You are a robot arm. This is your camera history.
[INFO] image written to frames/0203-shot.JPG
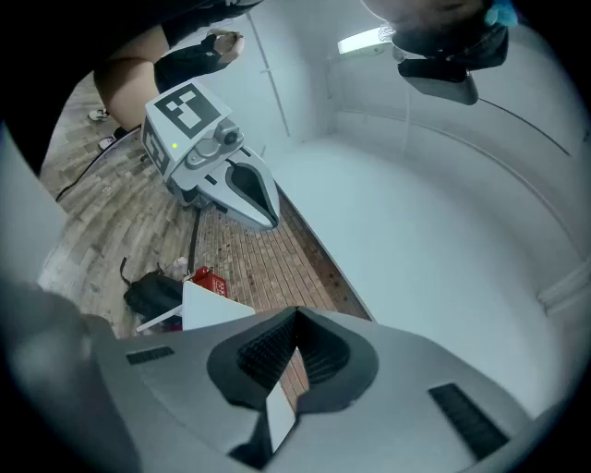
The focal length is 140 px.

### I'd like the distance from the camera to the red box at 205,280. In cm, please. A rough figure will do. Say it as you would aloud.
Ninety-eight centimetres

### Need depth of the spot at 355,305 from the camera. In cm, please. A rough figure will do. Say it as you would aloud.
Eighty centimetres

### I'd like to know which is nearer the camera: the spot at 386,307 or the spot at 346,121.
The spot at 386,307

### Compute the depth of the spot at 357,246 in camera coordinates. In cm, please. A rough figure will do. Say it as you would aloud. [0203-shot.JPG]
Eighty-nine centimetres

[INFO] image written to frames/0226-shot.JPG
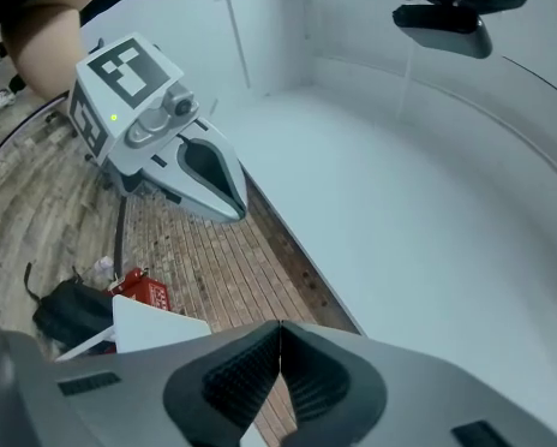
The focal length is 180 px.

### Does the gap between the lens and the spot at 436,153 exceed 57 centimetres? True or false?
True

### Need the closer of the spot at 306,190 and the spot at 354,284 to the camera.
The spot at 354,284

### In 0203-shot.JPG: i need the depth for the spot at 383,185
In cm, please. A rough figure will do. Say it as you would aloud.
One hundred sixteen centimetres

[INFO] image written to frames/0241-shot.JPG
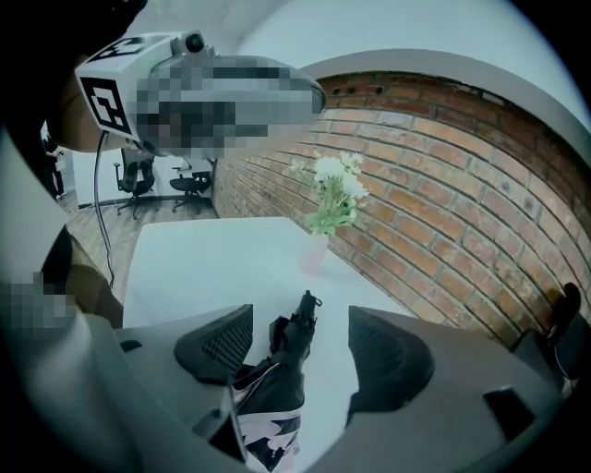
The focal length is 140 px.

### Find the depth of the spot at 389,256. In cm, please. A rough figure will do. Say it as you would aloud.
Thirty-eight centimetres

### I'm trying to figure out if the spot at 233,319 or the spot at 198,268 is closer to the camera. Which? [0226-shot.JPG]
The spot at 233,319

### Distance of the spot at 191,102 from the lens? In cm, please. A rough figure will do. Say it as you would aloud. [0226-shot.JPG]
Fifteen centimetres

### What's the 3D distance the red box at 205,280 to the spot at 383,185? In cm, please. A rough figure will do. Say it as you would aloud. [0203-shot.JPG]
One hundred seventy-eight centimetres

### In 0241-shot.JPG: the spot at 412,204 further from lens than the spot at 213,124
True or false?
True

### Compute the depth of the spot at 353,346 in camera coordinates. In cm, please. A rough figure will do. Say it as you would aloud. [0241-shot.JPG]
Eight centimetres

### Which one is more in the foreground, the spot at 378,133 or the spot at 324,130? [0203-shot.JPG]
The spot at 378,133

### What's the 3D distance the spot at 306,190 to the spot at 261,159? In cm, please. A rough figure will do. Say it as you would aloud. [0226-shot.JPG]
Fifty-two centimetres

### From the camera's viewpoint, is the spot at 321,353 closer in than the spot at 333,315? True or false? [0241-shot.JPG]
True

